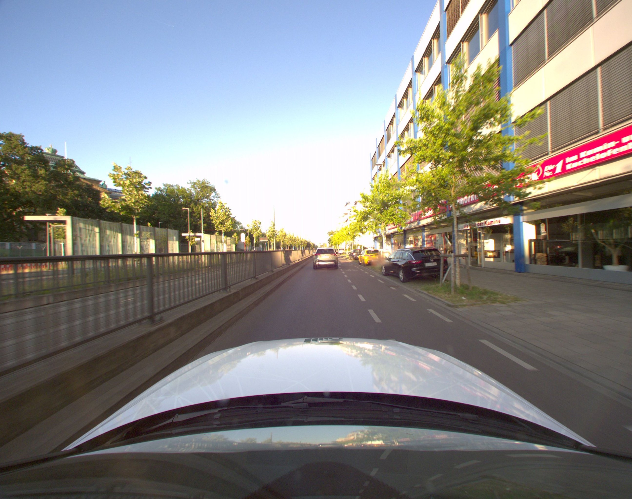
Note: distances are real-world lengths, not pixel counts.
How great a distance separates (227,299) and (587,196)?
13522 millimetres

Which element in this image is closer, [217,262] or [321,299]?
[217,262]

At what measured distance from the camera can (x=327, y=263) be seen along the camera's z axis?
16755 millimetres

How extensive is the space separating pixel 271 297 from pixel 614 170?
10.5m

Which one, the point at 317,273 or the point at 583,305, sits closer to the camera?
the point at 583,305

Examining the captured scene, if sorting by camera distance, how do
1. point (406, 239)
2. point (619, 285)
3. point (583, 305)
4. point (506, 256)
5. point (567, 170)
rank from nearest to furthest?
point (583, 305) → point (619, 285) → point (567, 170) → point (506, 256) → point (406, 239)

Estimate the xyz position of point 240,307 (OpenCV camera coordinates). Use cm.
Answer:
(-192, 141, 568)

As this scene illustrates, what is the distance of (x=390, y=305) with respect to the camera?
6.35m

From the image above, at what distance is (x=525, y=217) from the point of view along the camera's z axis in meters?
10.0

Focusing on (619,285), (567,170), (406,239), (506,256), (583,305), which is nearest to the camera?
(583,305)

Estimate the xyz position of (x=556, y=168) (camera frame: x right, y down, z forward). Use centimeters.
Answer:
(808, -267, 809)

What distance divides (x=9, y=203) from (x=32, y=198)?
5.96 meters

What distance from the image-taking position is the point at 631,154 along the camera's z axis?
20.5ft

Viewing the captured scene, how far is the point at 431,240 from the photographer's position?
19.3 meters

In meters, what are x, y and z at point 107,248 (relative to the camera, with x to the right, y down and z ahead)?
(-10.49, 0.01, 11.66)

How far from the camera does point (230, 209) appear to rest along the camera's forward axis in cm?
2221

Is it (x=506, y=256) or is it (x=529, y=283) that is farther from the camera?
(x=506, y=256)

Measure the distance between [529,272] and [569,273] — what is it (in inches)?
63.7

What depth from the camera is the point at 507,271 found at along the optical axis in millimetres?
10815

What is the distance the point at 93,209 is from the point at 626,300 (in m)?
63.7

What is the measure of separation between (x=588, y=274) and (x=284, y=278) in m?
11.0

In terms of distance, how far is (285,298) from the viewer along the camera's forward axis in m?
7.26

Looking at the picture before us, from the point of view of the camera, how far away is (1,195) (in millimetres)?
35709
